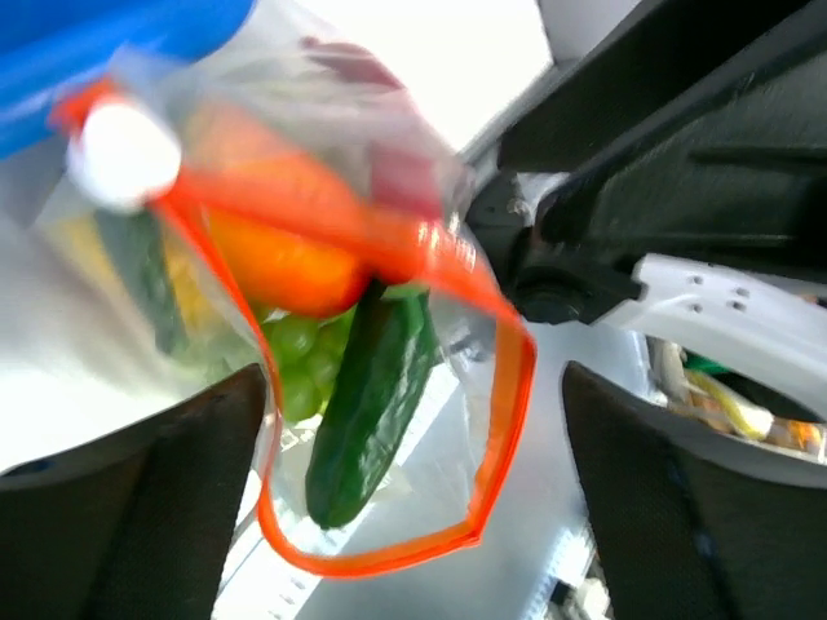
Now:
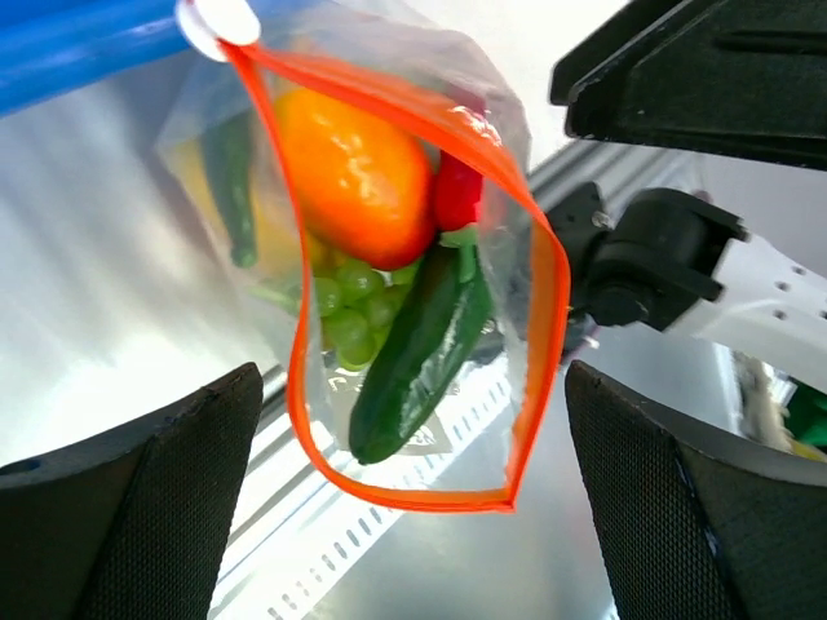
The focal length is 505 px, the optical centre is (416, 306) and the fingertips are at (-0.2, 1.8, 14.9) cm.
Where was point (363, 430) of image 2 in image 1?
[323, 497]
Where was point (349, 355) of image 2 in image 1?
[295, 416]
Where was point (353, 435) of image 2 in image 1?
[311, 501]
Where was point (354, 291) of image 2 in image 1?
[293, 351]
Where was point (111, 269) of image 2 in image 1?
out of view
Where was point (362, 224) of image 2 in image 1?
[296, 286]
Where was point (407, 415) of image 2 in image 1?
[368, 474]
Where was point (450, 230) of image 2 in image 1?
[391, 284]
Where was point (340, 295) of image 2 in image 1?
[279, 357]
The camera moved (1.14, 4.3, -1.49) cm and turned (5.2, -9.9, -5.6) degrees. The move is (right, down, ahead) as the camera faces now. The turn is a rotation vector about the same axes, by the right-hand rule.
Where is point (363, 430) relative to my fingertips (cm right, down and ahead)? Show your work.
In image 1: (323, 497)
Lens distortion: small
With the camera's turn undone = (323, 497) rotated by (-5.2, 9.9, 5.6) degrees = (389, 541)
Shift in y = 541 − 430 = 111 px
Pixels from centre = 541 − 306 = 235 px
Depth = (focal length × move down − pixels from centre × move ahead) ÷ shift = (505 × 4.3 − 235 × (-1.49)) ÷ 111 = (2171.5 − (-350.15)) ÷ 111 = 2521.65 ÷ 111 = 22.7 cm
Right of the camera = (x − centre x) × depth ÷ focal length = (363 − 416) × 22.7 ÷ 505 = -2.4 cm
Down from the camera = (y − centre y) × depth ÷ focal length = (430 − 306) × 22.7 ÷ 505 = 5.6 cm
From the fingertips = (right, down, depth) − fingertips = (-2.4, 5.6, 22.7) − (-0.2, 1.8, 14.9) = (-2.2, 3.8, 7.8) cm
Between the fingers? no
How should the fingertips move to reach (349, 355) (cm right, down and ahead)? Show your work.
In image 1: (295, 416)
Lens distortion: small
With the camera's turn undone = (295, 416) rotated by (-5.2, 9.9, 5.6) degrees = (370, 453)
Shift in y = 453 − 355 = 98 px
Pixels from centre = 453 − 306 = 147 px
Depth = (focal length × move down − pixels from centre × move ahead) ÷ shift = (505 × 4.3 − 147 × (-1.49)) ÷ 98 = (2171.5 − (-219.03)) ÷ 98 = 2390.53 ÷ 98 = 24.4 cm
Right of the camera = (x − centre x) × depth ÷ focal length = (349 − 416) × 24.4 ÷ 505 = -3.2 cm
Down from the camera = (y − centre y) × depth ÷ focal length = (355 − 306) × 24.4 ÷ 505 = 2.4 cm
From the fingertips = (right, down, depth) − fingertips = (-3.2, 2.4, 24.4) − (-0.2, 1.8, 14.9) = (-3.0, 0.6, 9.5) cm
Between the fingers? no
